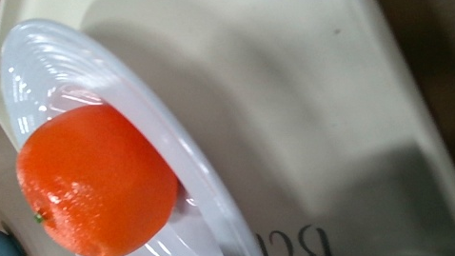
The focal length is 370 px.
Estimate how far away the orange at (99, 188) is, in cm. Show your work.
Physical span ≈ 6.9 cm
Endpoints: (45, 123), (144, 242)
Apparent span = √((144 - 45)² + (242 - 123)²) = 155 px
Distance from the camera = focal length · physical span / apparent span = 370 · 6.9 / 155 = 16.5 cm
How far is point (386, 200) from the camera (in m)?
0.12
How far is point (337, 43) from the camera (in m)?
0.11
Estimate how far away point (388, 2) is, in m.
0.10
